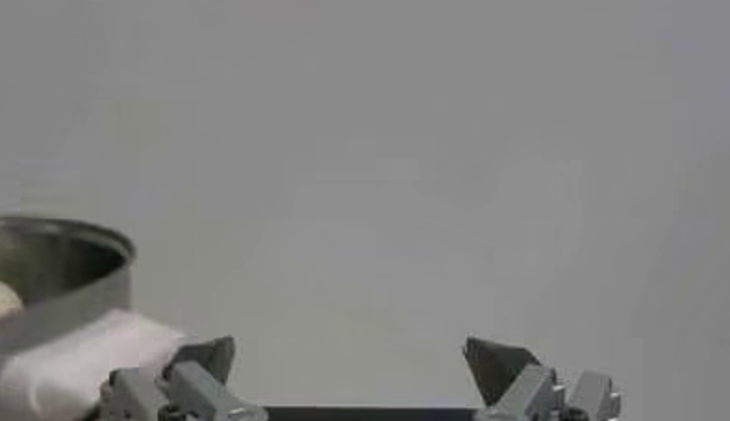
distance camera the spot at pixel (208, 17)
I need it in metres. That's 0.568 metres.
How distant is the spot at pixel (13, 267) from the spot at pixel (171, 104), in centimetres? Estimated: 21.8 centimetres.
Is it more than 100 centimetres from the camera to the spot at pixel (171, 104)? no
